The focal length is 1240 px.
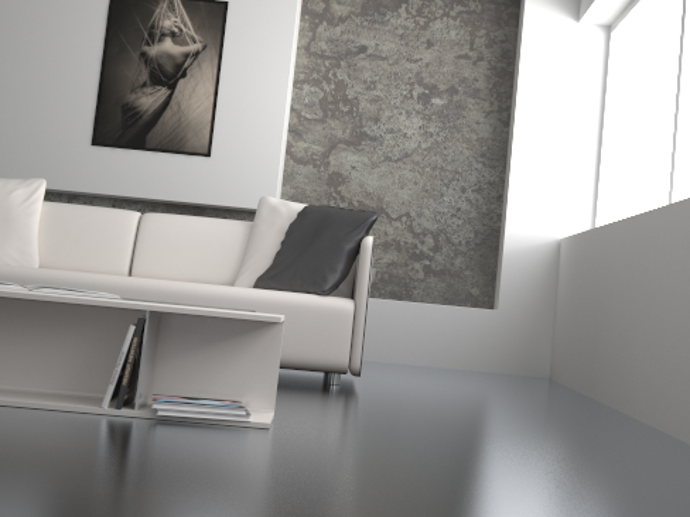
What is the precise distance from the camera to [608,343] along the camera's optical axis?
19.3 feet

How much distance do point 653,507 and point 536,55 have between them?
5446 millimetres

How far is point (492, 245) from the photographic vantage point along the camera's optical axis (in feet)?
26.5

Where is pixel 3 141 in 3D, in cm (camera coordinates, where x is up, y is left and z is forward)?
(74, 212, 790)

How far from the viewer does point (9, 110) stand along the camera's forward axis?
790 cm

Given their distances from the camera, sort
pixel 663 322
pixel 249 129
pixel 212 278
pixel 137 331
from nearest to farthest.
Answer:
1. pixel 137 331
2. pixel 663 322
3. pixel 212 278
4. pixel 249 129

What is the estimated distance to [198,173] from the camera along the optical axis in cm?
786

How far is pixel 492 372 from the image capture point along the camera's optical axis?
7.77 meters

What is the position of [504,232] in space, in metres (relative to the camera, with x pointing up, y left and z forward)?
(0.17, -1.01, 7.83)

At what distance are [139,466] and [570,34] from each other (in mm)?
5787

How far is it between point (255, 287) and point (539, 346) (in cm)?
259

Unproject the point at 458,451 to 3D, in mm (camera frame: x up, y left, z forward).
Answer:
(-526, -314, 3454)

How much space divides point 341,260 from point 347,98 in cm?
280

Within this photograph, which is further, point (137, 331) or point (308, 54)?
point (308, 54)

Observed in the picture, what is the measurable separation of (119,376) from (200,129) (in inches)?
174

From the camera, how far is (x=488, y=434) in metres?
3.98

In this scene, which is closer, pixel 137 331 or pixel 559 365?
pixel 137 331

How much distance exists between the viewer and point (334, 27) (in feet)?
26.7

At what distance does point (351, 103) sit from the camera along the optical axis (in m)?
8.12

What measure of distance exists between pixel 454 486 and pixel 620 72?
5.45 m

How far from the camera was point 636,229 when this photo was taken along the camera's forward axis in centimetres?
543

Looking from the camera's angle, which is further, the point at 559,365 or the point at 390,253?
the point at 390,253

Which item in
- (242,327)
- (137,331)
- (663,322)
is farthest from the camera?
(663,322)
